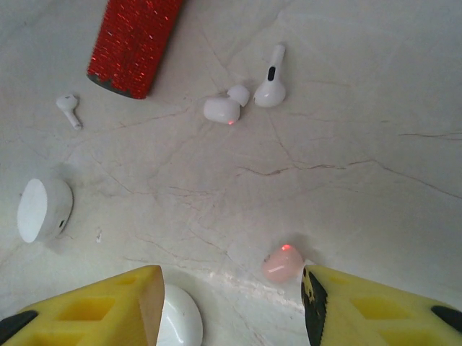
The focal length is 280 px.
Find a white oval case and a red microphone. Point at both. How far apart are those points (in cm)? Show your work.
White oval case: at (43, 209), depth: about 22.6 cm
Red microphone: at (133, 43), depth: about 16.5 cm
Gap across the image: about 14.0 cm
Depth gap = 22.6 - 16.5 = 6.1 cm
Total distance = sqrt(gap across the image^2 + depth gap^2) = sqrt(14.0^2 + 6.1^2) = 15.3 cm
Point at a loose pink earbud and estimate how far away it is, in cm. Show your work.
Location: (283, 262)
Edges: (273, 251), (292, 279)
Size in the image = sqrt((292 - 273)^2 + (279 - 251)^2) = 34 px
Actual size: about 1.7 cm
Distance = focal length * actual size / size in the image = 280 * 1.7 / 34 = 14.0 cm
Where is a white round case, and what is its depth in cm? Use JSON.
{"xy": [177, 317], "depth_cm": 16.1}
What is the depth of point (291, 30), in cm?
14.6
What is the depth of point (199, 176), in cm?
17.6
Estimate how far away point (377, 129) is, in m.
0.125
